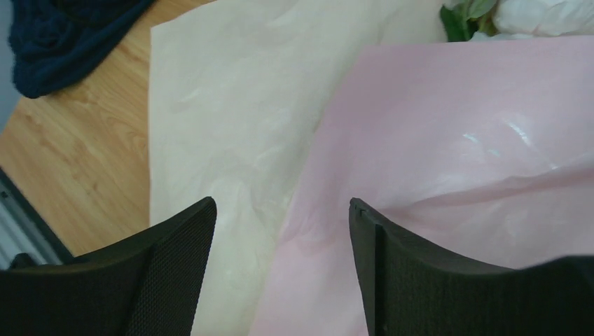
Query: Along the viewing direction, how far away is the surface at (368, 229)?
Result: Roughly 0.109 meters from the viewpoint.
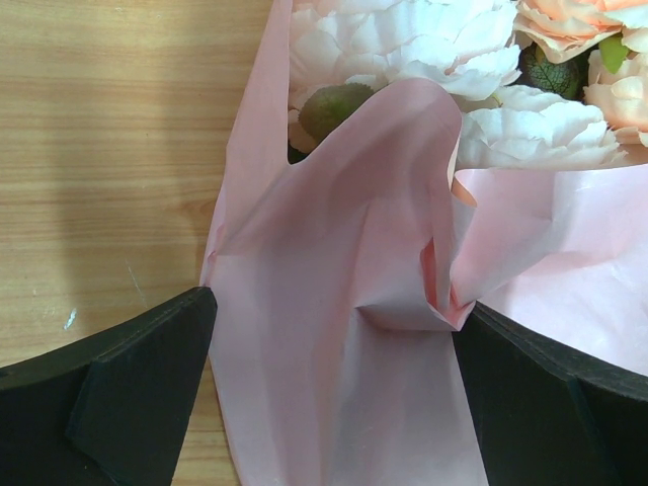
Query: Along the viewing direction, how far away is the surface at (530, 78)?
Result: Roughly 0.147 meters from the viewpoint.
